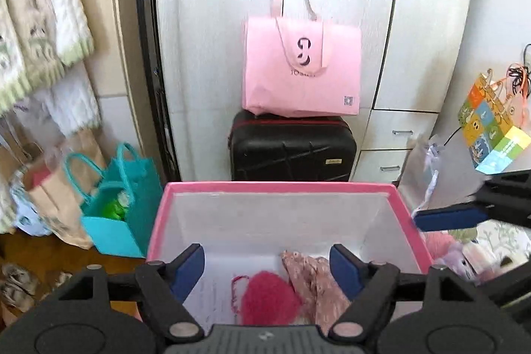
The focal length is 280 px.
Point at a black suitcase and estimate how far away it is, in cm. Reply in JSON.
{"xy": [270, 148], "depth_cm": 72.5}
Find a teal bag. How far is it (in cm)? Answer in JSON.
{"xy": [125, 237], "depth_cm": 73.2}
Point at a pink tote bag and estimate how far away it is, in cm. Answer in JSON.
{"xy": [301, 67], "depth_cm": 68.5}
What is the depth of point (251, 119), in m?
0.784
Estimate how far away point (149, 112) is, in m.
1.036
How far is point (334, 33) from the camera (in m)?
0.660
